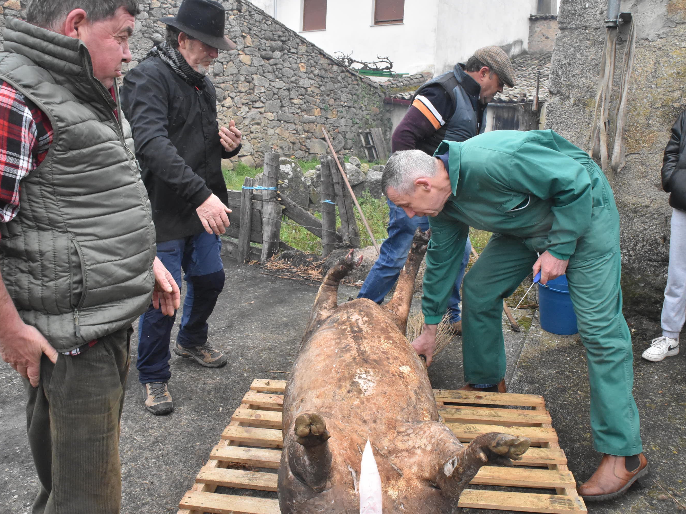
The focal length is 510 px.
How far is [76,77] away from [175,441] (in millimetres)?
2292

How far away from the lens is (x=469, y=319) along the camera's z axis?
3.28 metres

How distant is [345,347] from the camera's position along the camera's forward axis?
7.93ft

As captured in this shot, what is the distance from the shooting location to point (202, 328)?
3.96 m

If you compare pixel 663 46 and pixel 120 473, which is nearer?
pixel 120 473

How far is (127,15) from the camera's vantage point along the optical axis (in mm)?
1762

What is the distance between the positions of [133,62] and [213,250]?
381 inches

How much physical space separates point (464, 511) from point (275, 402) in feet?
4.20

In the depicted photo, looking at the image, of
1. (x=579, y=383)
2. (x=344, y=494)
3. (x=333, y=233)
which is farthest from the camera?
(x=333, y=233)

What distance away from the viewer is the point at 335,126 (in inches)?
635

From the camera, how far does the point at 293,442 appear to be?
170 cm

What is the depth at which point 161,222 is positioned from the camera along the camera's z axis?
3261 millimetres

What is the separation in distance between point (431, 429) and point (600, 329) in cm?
129

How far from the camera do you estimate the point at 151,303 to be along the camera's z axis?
2716 mm

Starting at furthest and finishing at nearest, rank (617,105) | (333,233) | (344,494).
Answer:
(333,233) > (617,105) > (344,494)

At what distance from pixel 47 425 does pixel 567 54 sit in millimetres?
4925

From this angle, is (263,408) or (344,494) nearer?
(344,494)

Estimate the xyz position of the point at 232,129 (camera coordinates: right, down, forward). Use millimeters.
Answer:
(-773, -896, 3555)

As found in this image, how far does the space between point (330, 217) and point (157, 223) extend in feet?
10.4

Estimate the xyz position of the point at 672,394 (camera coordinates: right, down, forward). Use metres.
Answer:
(2.31, 0.97, 3.60)

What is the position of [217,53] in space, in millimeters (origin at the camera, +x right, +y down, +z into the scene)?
(-815, -1326, 3308)

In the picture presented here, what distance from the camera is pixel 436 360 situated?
423cm

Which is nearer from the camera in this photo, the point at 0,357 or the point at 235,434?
the point at 235,434
